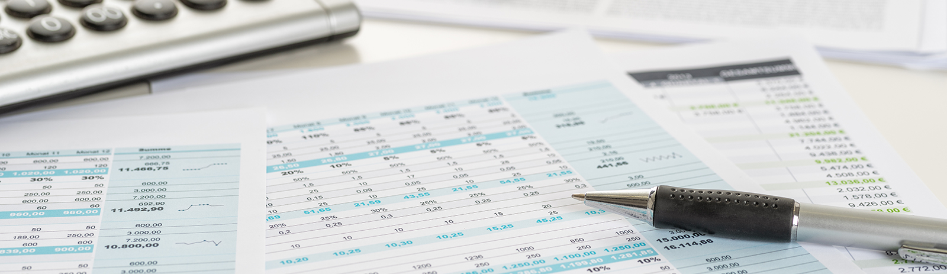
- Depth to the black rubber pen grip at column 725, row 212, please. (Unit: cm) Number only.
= 27.8
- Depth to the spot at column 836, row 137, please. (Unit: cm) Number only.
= 33.9
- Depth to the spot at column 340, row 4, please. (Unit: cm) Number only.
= 37.4
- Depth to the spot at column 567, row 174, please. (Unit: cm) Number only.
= 31.4
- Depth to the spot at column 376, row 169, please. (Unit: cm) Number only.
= 31.4
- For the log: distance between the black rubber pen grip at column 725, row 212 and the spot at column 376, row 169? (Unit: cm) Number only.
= 9.8
